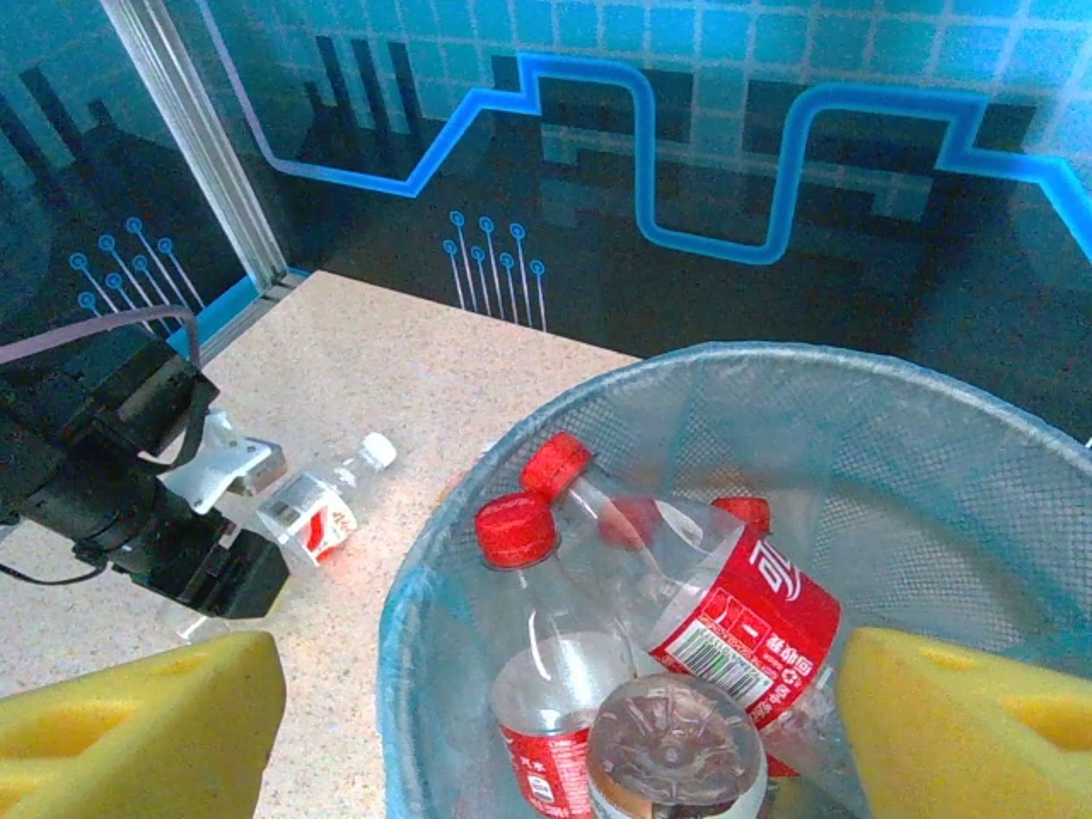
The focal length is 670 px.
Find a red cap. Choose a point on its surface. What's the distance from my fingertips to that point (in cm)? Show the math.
Where the fingertips would meet: at (558, 664), depth ≈ 9.3 cm
Red cap: at (517, 536), depth ≈ 24.8 cm
Forward = object depth - fingertip depth = 24.8 - 9.3 = 15.5 cm
Right of the fingertips ≈ -1.3 cm
Down from the fingertips ≈ 1.0 cm
Straight-line distance = √(forward² + right² + down²) = √(15.5² + (-1.3)² + 1.0²) = 15.6 cm
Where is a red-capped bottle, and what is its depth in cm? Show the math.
Pixel: (558, 647)
Edges: (493, 660), (628, 650)
Size in the image = √((628 - 493)² + (660 - 650)²) = 135 px
Physical size ≈ 5.2 cm
Distance from the camera = focal length · physical size / size in the image = 670 · 5.2 / 135 = 25.8 cm
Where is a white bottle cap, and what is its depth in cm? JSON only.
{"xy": [377, 444], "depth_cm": 63.5}
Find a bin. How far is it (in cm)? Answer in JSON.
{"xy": [930, 502], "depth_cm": 30.0}
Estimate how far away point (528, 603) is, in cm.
26.0
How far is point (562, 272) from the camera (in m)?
0.677
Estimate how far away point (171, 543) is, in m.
0.438
